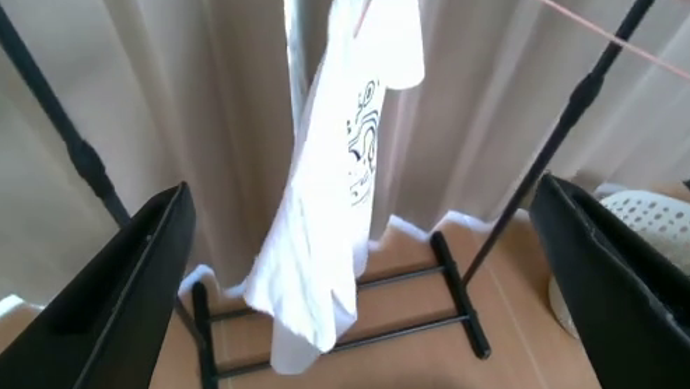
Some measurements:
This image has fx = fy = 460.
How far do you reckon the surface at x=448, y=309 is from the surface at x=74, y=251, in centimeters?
about 107.6 centimeters
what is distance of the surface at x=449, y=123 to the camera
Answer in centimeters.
about 110.6 centimeters
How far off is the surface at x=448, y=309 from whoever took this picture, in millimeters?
about 1392 millimeters
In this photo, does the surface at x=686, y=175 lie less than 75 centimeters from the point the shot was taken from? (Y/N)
N
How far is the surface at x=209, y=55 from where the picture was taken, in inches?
about 31.0 inches
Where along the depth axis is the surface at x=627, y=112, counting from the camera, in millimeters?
about 1224 millimeters
